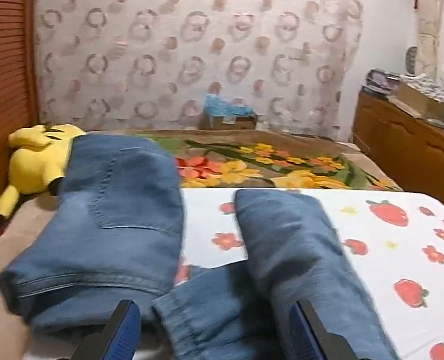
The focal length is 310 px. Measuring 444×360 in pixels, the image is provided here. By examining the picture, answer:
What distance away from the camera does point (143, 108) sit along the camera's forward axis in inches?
80.36

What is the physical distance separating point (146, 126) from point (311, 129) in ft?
3.821

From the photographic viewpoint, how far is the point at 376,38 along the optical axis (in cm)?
201.6

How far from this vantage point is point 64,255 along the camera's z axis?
0.225 m

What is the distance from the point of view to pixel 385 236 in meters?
0.399

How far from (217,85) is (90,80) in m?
0.846

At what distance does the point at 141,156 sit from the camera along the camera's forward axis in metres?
0.380

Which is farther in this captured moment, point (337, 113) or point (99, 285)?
point (337, 113)

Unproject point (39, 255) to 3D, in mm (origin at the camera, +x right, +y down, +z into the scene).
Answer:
(-145, 55, 215)

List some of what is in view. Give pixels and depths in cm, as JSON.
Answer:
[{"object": "yellow plush toy", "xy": [40, 159], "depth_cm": 79.9}, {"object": "floral blanket", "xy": [273, 159], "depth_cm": 128.4}, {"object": "back pocket", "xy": [106, 219], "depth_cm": 29.9}]

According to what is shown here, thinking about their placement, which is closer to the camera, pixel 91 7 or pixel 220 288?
pixel 220 288

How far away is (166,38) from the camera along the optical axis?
1882 mm

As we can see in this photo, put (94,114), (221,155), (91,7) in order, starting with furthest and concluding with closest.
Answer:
(94,114)
(91,7)
(221,155)

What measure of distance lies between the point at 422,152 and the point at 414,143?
3.34 inches

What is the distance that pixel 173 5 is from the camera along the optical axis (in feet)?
5.906

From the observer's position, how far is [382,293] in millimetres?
299

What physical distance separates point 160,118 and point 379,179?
4.662 feet

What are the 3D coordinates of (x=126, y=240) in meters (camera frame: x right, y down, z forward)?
(-0.084, 0.052, 0.266)
